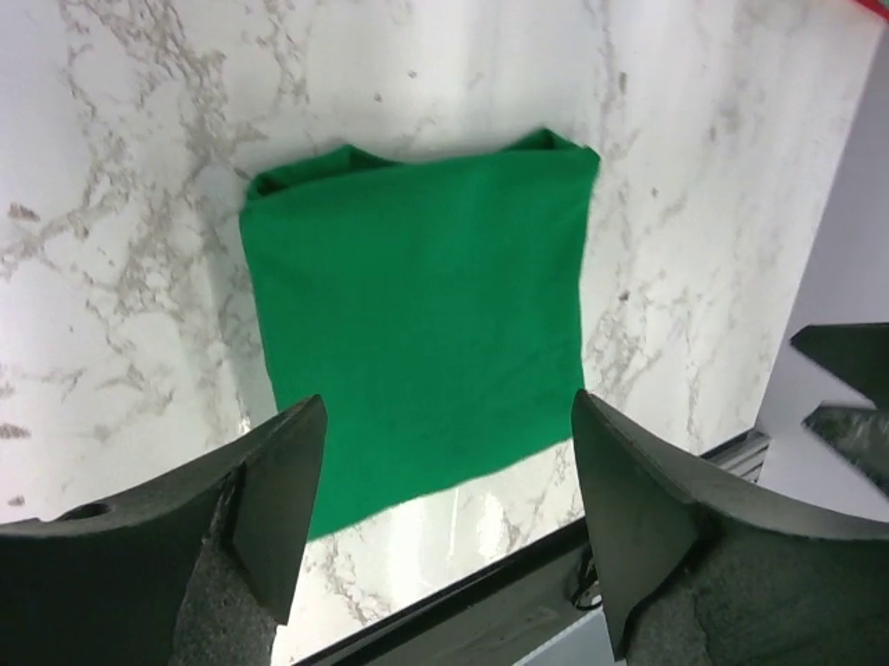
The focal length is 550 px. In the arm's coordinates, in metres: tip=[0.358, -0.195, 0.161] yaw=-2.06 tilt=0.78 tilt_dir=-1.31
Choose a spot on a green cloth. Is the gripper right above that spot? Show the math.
Green cloth: pixel (414, 285)
Where the gripper would land: (294, 300)
Gap right in the image ≈ 0.066 m
Gap up in the image ≈ -0.007 m (measured parallel to the ground, though from here the point appears above the landing spot)
Image right, in the arm's axes = (cos(yaw), sin(yaw)) = (cos(-2.06), sin(-2.06)) = (-0.470, -0.883)
Image up, in the arm's axes = (-sin(yaw), cos(yaw)) = (0.883, -0.470)
Move = gap right × image right + gap up × image up = 0.066 × (-0.470, -0.883) + (-0.007) × (0.883, -0.470) = (-0.037, -0.055) m
Target = tip + move = (0.358, -0.195) + (-0.037, -0.055) = (0.321, -0.250) m
Length of the move = √((-0.037)² + (-0.055)²) = 0.066 m
Lined up (within 0.02 m)? 0.066 ≥ 0.02, so no
